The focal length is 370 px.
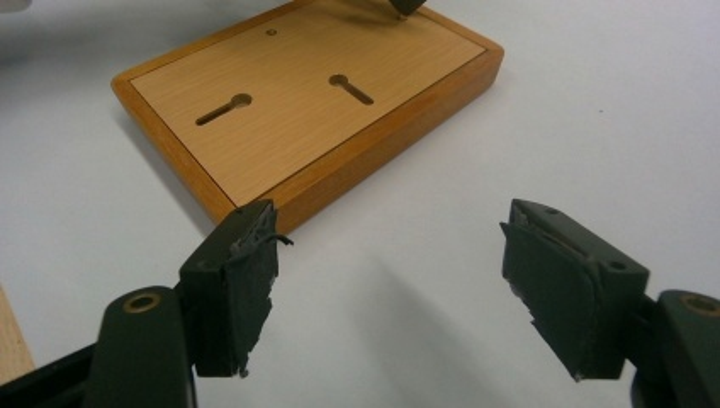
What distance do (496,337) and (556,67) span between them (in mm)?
177

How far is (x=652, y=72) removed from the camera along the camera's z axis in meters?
0.23

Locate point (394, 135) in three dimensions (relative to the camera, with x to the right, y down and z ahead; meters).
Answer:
(0.016, -0.031, 0.167)

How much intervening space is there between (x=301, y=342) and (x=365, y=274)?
0.04m

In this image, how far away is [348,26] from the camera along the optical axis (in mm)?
211

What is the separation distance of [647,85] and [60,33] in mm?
368

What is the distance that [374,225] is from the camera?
0.533 ft

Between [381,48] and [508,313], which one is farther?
[381,48]

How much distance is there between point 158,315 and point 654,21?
346 millimetres

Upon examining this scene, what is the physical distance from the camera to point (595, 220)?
0.535 feet

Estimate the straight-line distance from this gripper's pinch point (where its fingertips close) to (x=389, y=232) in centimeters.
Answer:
4.8

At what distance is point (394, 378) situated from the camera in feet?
0.42

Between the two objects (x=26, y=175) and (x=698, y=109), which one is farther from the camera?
(x=698, y=109)

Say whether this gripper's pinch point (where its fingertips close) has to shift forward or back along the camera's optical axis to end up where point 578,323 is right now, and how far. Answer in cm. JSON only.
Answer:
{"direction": "back", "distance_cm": 4.2}

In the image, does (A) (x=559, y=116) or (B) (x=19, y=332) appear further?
(A) (x=559, y=116)

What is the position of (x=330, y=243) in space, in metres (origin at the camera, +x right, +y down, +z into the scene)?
(-0.012, 0.017, 0.157)

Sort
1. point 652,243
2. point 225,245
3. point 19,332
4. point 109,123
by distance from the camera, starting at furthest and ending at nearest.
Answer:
point 109,123
point 652,243
point 19,332
point 225,245

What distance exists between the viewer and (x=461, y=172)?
0.583 ft

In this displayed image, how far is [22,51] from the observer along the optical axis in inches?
8.91

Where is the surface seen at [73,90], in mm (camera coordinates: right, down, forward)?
(-162, -64, 208)

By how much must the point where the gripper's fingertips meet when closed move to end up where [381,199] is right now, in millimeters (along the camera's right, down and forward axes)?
(1, -8, 57)

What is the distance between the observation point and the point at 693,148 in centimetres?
18.7

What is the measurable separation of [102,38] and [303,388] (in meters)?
0.25

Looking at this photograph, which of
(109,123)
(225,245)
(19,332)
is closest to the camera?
(225,245)

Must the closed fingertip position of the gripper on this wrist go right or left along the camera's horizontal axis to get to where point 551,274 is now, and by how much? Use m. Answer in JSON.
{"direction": "right", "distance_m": 0.031}

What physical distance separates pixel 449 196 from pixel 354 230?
0.154 ft

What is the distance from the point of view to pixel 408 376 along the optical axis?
0.13 m
